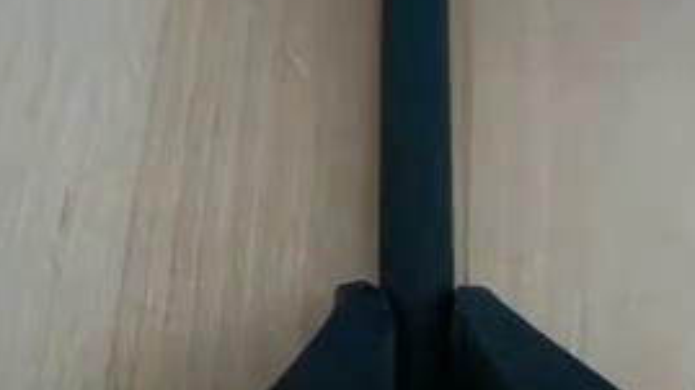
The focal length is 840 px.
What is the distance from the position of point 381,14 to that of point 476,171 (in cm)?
2.4

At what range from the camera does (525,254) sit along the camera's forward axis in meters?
0.102

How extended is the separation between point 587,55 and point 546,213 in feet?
0.076

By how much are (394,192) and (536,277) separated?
2.0 cm

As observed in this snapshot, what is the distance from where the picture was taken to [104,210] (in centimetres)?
9.4

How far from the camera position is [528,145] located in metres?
0.106

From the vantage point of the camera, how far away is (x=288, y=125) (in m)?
0.102

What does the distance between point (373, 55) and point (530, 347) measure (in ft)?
0.142

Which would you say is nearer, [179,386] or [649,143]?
[179,386]

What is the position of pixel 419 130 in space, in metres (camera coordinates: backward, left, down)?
(-0.100, -0.009, -0.008)

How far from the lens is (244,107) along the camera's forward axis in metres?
0.101

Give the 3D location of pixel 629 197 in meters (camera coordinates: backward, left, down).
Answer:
(-0.107, -0.036, 0.000)

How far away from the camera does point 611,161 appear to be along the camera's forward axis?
0.354ft

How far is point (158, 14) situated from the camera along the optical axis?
0.334 ft

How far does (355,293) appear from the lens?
0.104 meters

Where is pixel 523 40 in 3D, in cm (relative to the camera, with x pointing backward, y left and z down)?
(-11.0, -2.3, -2.0)

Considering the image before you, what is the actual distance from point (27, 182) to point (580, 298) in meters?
0.066

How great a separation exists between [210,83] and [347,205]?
0.87 inches

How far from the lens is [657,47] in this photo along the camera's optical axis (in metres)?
0.114
